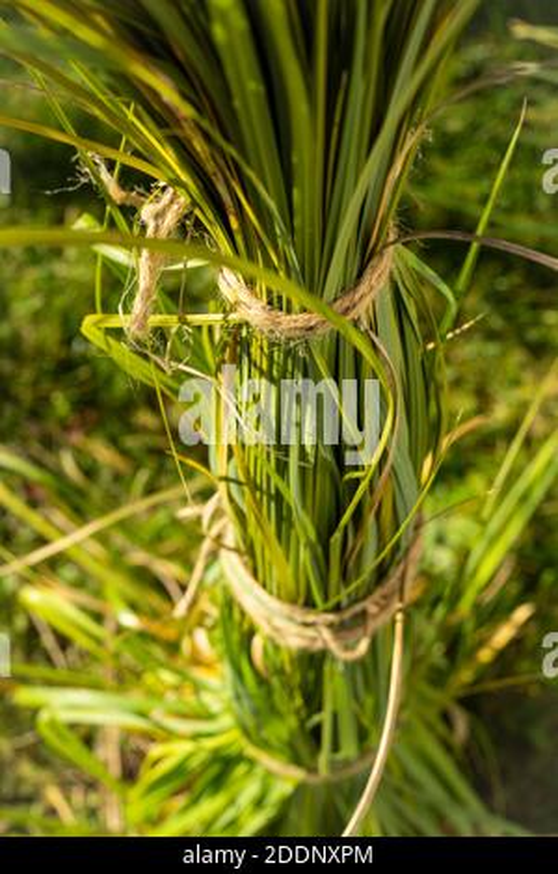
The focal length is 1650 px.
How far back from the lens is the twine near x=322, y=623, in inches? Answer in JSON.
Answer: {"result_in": 24.9}
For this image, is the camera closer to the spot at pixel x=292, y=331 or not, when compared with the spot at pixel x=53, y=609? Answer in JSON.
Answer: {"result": true}
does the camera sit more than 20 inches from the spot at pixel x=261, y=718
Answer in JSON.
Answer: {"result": true}
